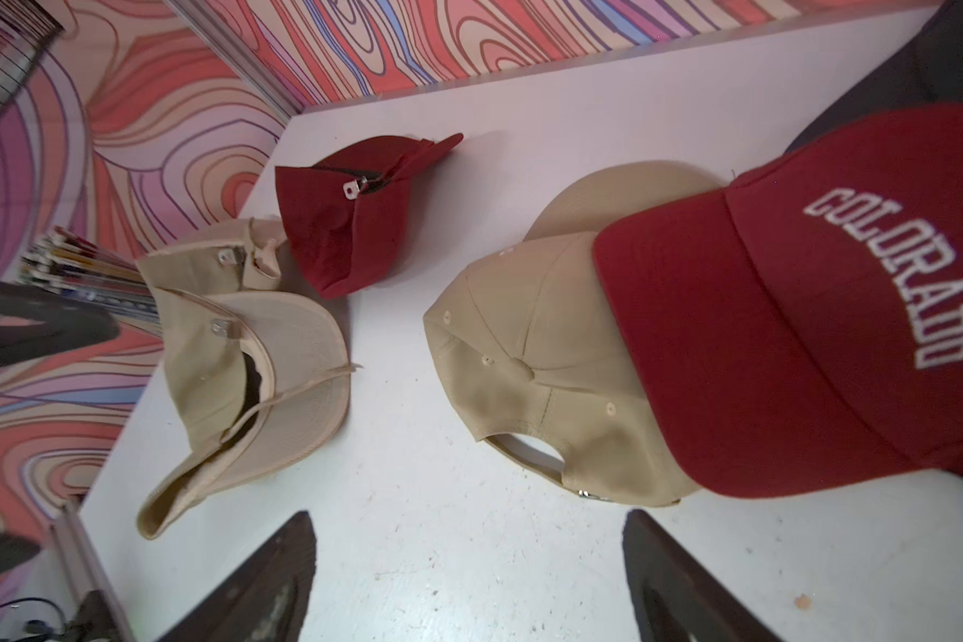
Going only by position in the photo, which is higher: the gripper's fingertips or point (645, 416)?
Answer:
point (645, 416)
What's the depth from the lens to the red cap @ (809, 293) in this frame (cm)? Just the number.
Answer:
16.2
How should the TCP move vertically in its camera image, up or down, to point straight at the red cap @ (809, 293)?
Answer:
up
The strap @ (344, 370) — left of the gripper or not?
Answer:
yes
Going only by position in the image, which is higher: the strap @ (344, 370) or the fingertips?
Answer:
the strap @ (344, 370)
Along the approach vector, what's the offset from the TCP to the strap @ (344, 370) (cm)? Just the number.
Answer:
25.7
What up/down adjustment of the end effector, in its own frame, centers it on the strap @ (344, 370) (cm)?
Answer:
down: 12.3
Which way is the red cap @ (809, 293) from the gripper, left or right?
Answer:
right
